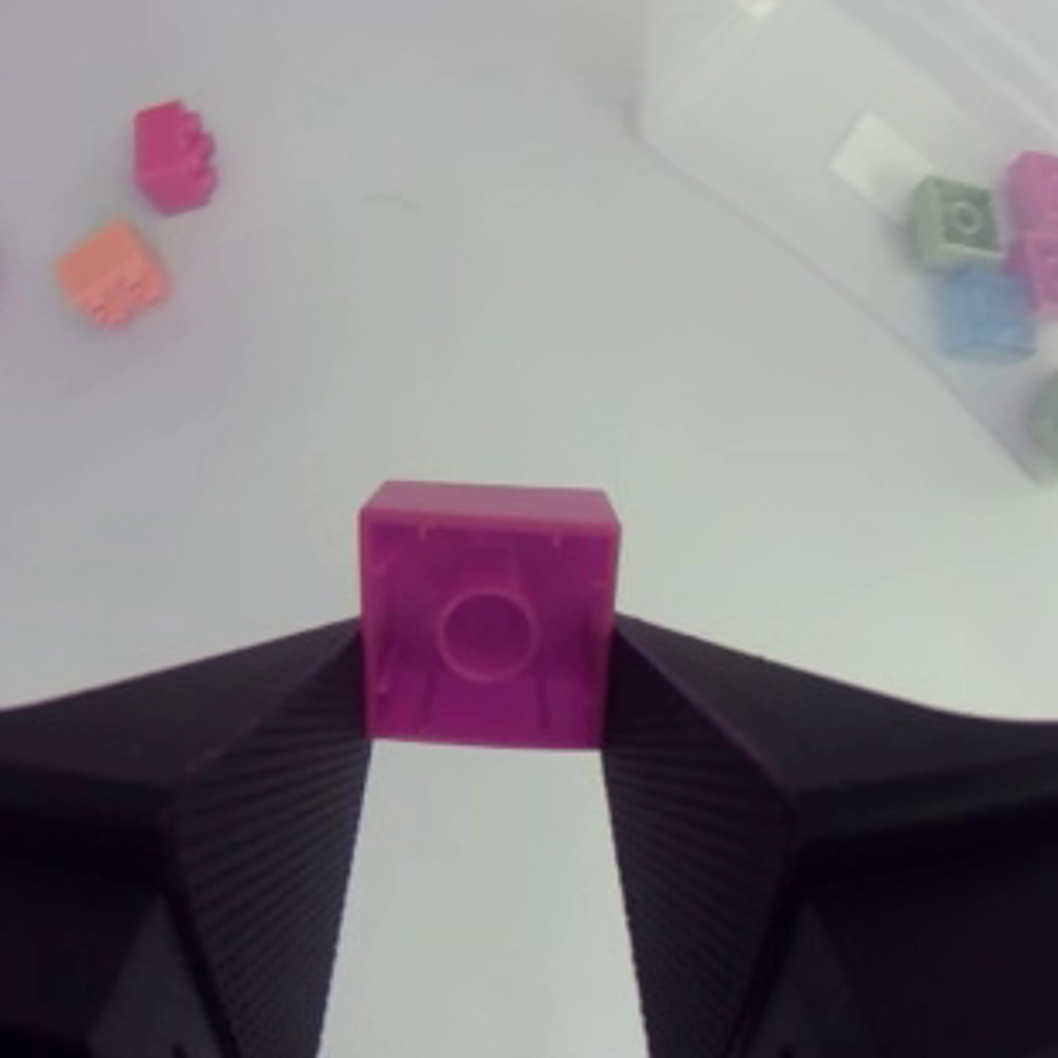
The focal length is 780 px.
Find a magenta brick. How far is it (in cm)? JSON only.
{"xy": [489, 613], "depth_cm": 9.4}
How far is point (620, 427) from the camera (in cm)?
26.2
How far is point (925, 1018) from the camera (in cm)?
2.6
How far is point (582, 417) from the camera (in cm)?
26.2
